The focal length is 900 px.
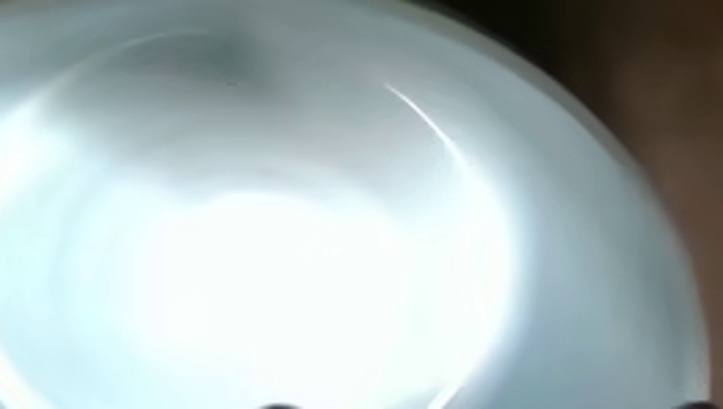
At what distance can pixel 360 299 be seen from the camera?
149 mm

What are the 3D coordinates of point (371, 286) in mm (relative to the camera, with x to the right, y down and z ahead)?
(2, 13, 148)

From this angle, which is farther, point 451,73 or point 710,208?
point 710,208

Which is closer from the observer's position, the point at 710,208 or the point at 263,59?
the point at 263,59

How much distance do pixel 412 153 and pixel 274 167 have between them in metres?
0.02

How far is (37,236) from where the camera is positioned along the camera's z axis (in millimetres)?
146

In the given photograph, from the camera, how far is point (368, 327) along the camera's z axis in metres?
0.15

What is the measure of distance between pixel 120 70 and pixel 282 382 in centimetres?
5.7

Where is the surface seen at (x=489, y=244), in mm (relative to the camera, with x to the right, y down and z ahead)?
(21, 6, 144)

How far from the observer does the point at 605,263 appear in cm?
13.4

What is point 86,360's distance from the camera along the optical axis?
0.15 metres

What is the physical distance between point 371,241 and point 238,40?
3.9cm

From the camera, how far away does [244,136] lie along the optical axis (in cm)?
13.9

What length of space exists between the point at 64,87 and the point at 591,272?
0.08 metres

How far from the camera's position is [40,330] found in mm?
151

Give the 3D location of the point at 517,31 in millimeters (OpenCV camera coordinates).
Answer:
(26, -28, 143)

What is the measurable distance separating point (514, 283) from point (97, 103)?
0.07 metres

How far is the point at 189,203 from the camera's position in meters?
0.14

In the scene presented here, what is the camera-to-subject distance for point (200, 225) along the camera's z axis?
0.478 feet

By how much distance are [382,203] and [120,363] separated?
50 millimetres
